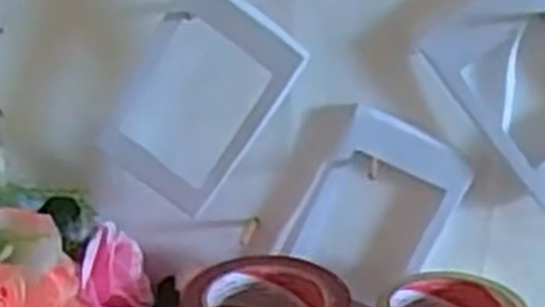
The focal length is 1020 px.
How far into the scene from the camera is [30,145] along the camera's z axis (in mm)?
732

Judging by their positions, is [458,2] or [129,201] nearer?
[458,2]

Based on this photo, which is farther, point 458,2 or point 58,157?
point 58,157

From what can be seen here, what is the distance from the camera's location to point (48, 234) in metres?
0.600

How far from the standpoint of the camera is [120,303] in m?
0.669

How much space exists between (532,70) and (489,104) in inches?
1.31

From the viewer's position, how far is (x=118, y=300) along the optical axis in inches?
26.24

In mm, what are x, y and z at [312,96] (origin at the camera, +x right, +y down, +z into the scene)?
(26, -38, 685)

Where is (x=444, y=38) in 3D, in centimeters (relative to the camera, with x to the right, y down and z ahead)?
(10.8, -7.2, 64.8)

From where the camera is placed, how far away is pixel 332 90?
0.680m

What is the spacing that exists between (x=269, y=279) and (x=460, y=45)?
19.7 centimetres

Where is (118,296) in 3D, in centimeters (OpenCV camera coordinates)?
(-10.1, 9.4, 66.6)

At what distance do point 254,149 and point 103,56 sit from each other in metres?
0.120

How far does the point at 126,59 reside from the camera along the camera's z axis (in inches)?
27.22

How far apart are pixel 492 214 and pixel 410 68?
0.375ft

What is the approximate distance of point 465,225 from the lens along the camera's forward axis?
0.688 meters

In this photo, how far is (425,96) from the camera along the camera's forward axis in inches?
26.10

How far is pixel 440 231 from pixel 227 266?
0.145 metres

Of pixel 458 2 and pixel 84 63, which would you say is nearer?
pixel 458 2

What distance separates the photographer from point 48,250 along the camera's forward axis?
59.8 cm

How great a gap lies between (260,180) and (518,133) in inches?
6.93
